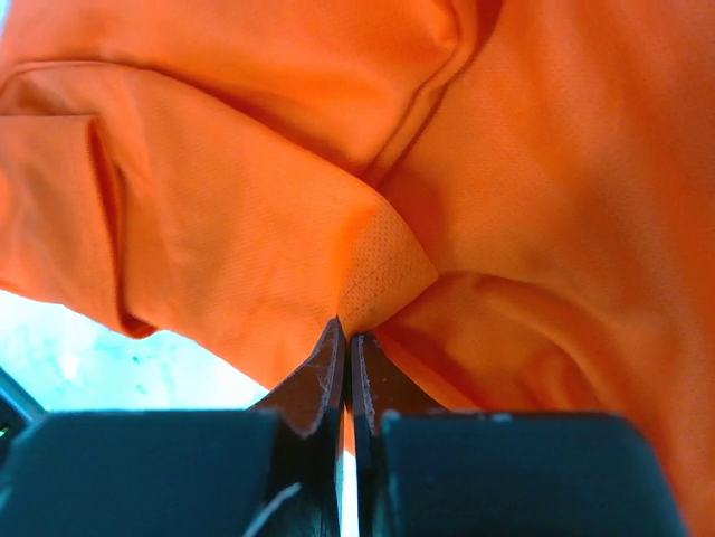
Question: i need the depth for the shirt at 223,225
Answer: The camera is 169mm from the shirt at 223,225.

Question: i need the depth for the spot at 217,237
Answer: The camera is 172mm from the spot at 217,237.

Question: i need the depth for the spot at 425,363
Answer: The camera is 156mm from the spot at 425,363.

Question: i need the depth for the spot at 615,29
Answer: The camera is 106mm from the spot at 615,29.

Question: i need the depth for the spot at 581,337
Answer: The camera is 132mm from the spot at 581,337.

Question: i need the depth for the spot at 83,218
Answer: The camera is 198mm from the spot at 83,218.

